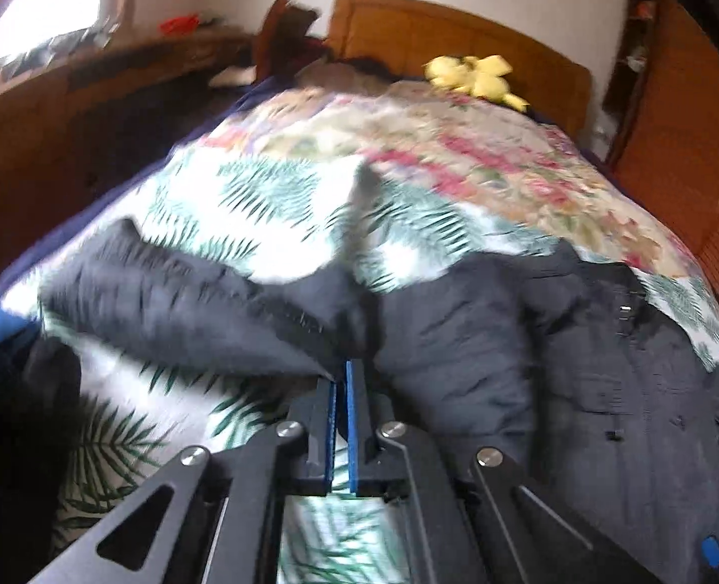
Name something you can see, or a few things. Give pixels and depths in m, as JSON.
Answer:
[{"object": "leaf-print sheet", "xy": [267, 195], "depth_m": 0.317}]

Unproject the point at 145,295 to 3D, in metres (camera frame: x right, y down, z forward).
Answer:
(-0.112, 0.002, 0.134)

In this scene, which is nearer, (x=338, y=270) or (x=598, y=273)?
(x=338, y=270)

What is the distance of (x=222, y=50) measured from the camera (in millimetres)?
1001

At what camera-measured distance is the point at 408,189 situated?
1.258ft

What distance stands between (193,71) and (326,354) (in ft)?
4.498

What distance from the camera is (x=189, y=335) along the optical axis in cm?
13.2

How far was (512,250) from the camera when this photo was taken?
339 mm

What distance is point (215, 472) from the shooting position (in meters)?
0.062

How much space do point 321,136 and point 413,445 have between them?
0.546 meters

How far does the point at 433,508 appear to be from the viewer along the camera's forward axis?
5.0 centimetres

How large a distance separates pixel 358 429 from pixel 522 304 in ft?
0.652

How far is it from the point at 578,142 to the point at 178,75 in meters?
2.018

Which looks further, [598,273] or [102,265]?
[598,273]

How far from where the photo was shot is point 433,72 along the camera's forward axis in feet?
3.603

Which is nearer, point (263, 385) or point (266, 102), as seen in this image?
point (263, 385)

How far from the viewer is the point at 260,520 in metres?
0.045

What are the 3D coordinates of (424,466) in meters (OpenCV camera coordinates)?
(0.016, 0.041, 0.063)
